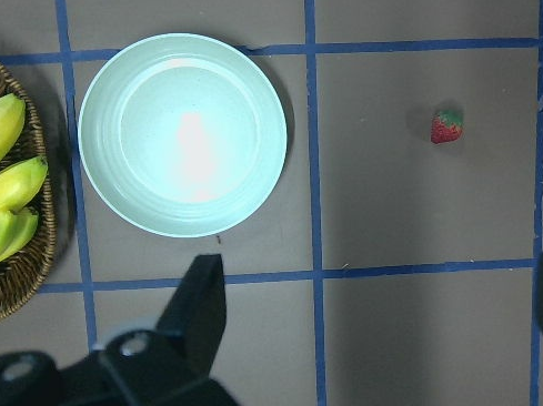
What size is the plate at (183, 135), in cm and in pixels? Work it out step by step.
Actual size ≈ 19.4 cm
Edges: (79, 135), (285, 135)
Size in pixels = 285 − 79 = 206 px
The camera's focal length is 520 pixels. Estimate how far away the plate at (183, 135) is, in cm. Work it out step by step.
Depth = focal length × actual size ÷ size in pixels = 520 × 19.4 ÷ 206 = 49.0 cm
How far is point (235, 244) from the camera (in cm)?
53.8
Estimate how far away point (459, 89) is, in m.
0.53
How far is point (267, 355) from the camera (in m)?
0.56
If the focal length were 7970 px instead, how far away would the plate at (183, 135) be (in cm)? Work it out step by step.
Depth = focal length × actual size ÷ size in pixels = 7970 × 19.4 ÷ 206 = 750.6 cm
